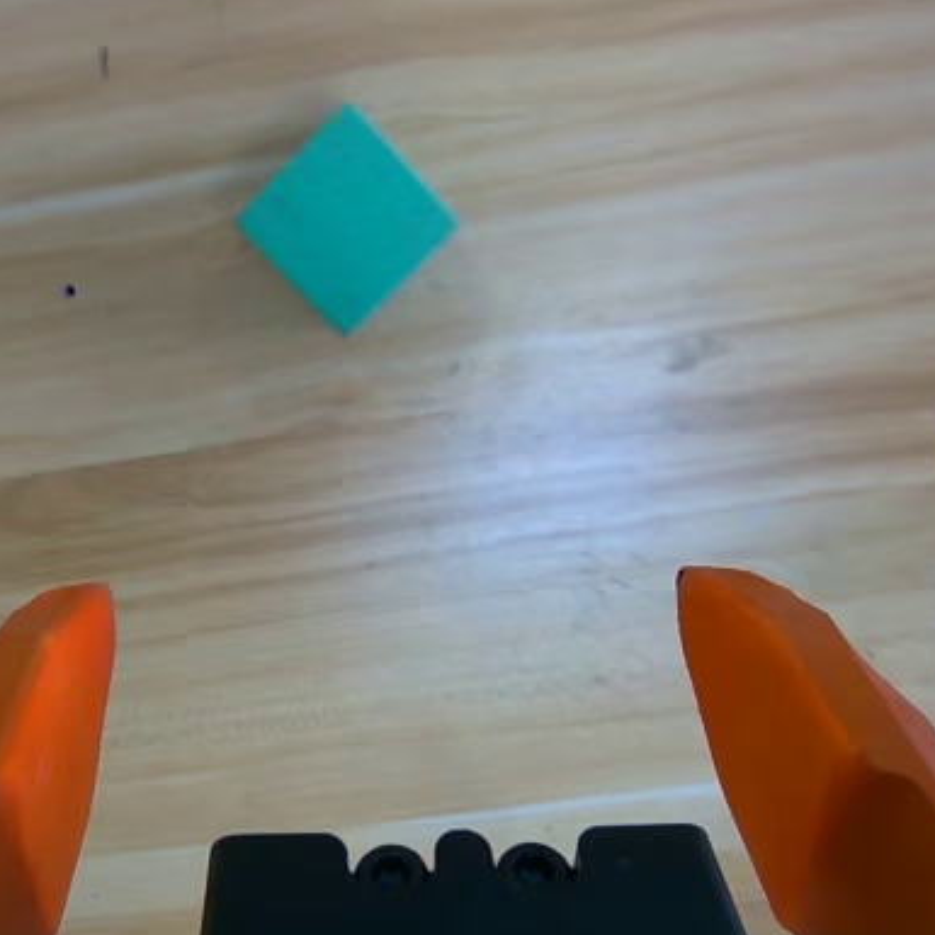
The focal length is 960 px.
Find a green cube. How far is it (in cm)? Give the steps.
Location: (350, 222)
Edge pixels: (289, 279), (406, 163)
Size in the image = sqrt((406 - 289)**2 + (279 - 163)**2) = 165 px
Actual size ~ 4.0 cm
Depth = focal length * actual size / size in the image = 960 * 4.0 / 165 = 23.3 cm
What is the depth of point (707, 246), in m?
0.272
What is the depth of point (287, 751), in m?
0.327
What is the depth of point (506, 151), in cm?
26.6
